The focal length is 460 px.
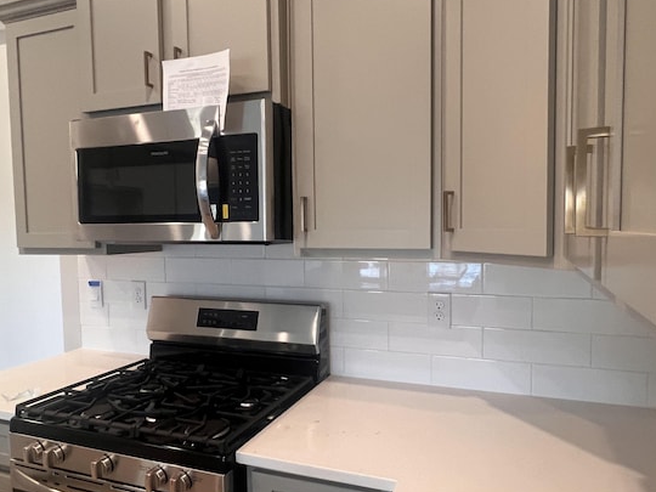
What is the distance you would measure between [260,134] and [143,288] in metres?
1.06

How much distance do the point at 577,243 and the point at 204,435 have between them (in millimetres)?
989

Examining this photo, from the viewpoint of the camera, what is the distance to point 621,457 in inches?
42.6

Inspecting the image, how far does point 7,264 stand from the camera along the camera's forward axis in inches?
131

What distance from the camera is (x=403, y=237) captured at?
1.31m

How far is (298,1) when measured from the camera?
1379mm

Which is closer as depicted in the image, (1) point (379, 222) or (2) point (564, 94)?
(2) point (564, 94)

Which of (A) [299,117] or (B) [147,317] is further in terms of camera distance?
(B) [147,317]

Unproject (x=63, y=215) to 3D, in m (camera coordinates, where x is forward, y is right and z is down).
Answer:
(1.80, -0.99, -0.11)

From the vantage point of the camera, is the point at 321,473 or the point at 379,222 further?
the point at 379,222

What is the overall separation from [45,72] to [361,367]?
1604 millimetres

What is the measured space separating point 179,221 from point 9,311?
2684mm

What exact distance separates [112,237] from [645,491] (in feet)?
5.26

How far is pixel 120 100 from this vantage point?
157 cm

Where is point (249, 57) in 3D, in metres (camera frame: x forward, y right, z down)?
(1.40, -0.23, -0.56)

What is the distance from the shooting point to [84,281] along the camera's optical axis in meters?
2.17

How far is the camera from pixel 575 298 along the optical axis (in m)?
1.39

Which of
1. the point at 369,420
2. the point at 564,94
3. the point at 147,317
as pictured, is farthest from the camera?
the point at 147,317

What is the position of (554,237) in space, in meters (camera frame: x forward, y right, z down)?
(0.98, 0.49, -0.02)

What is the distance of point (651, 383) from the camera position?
132 cm

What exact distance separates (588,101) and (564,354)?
93 centimetres

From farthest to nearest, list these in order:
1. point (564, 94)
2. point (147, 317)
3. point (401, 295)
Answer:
1. point (147, 317)
2. point (401, 295)
3. point (564, 94)

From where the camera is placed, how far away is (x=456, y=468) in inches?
41.4
